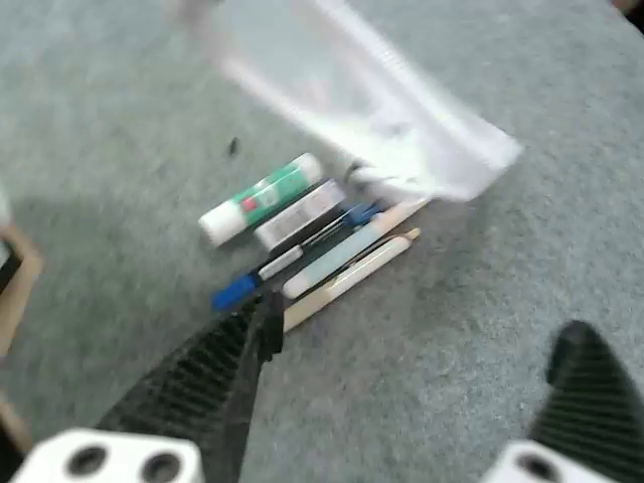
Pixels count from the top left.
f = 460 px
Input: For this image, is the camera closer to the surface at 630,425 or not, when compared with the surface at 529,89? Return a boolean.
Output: True
